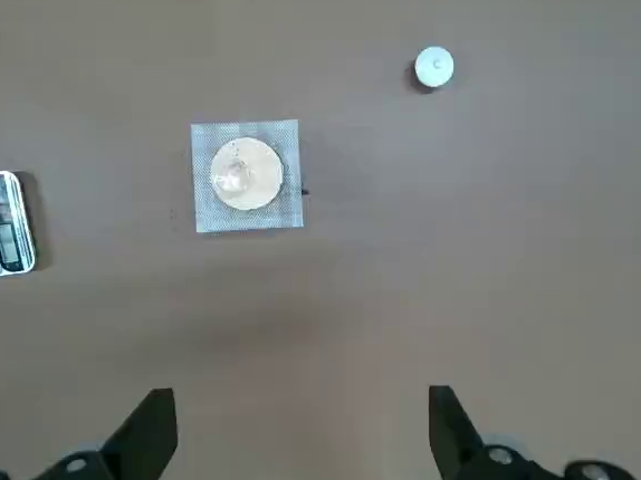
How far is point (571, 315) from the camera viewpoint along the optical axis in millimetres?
639

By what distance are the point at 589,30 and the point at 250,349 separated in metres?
0.669

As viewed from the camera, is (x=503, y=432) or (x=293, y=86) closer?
(x=293, y=86)

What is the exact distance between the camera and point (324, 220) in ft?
2.078

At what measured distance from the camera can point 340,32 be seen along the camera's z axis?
60.2cm

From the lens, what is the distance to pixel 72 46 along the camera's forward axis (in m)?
0.615

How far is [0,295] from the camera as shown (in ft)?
2.165

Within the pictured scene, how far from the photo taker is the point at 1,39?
0.617 meters

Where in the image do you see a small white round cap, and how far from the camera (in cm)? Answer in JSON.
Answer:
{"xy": [433, 66], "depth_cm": 57.0}

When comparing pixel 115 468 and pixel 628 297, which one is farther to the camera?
pixel 628 297

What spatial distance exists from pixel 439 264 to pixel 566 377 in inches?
10.55

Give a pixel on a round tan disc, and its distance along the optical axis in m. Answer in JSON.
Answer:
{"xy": [245, 176], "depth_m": 0.500}

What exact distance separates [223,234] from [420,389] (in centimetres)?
37.9

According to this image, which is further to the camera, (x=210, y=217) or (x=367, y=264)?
(x=367, y=264)

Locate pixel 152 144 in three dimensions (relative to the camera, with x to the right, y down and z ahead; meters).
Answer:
(-0.243, -0.138, 0.628)

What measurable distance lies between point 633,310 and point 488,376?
9.36 inches

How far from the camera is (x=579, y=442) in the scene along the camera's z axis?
662 mm

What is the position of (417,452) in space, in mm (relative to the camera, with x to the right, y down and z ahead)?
(152, 334, 672)

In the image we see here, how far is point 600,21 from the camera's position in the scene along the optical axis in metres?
0.588
